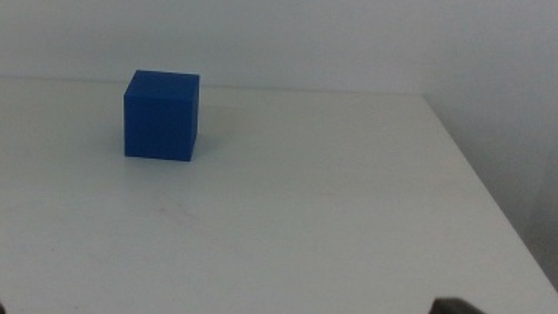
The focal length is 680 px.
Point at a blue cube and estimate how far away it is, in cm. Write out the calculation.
Location: (159, 115)
Opposite edges: (157, 159), (163, 72)
Size in pixels = sqrt((163 - 157)^2 + (159 - 72)^2) = 87 px
Actual size ≈ 6.7 cm
Distance = focal length * actual size / size in pixels = 680 * 6.7 / 87 = 52.4 cm
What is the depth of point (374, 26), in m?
0.614
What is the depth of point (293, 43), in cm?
62.3
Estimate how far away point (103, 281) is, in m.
0.384
